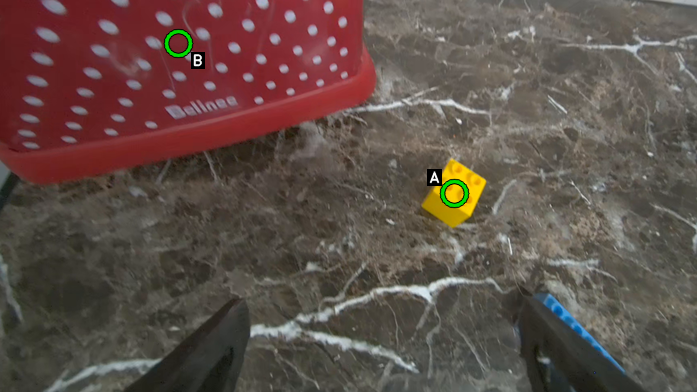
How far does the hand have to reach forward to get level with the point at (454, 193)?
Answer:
10.6cm.
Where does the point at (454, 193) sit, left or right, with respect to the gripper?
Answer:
Right.
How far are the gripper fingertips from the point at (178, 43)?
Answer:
16.5cm.
